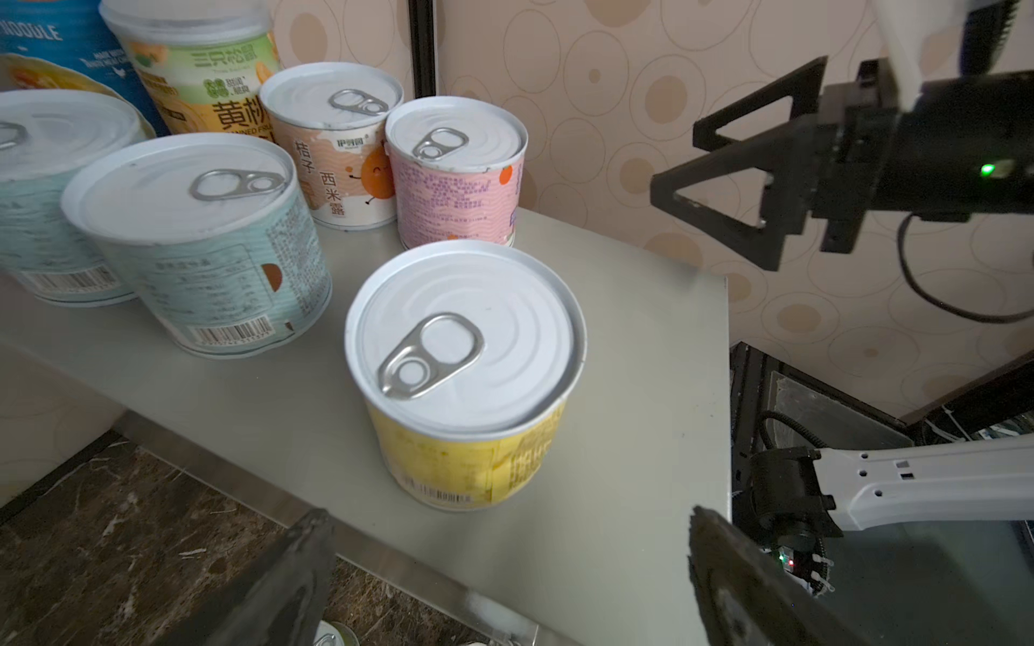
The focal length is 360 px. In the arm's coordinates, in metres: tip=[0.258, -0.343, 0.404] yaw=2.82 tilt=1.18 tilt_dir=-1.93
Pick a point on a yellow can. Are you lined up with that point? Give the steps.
Yellow can: at (465, 369)
Where the gripper would land, going straight down: (495, 565)
Gap right in the picture ≈ -0.014 m
Gap up in the picture ≈ 0.036 m
Picture right, in the arm's axes = (cos(yaw), sin(yaw)) = (cos(2.82), sin(2.82)) = (-0.949, 0.316)
Picture up, in the arm's axes = (-sin(yaw), cos(yaw)) = (-0.316, -0.949)
Move = gap right · picture right + gap up · picture up = -0.014 · (-0.949, 0.316) + 0.036 · (-0.316, -0.949) = (0.002, -0.039) m
Target = tip + move = (0.258, -0.343) + (0.002, -0.039) = (0.260, -0.382) m
Distance to move = √(0.002² + (-0.039)²) = 0.039 m
Lined up (within 0.02 m)? 0.039 ≥ 0.02, so no
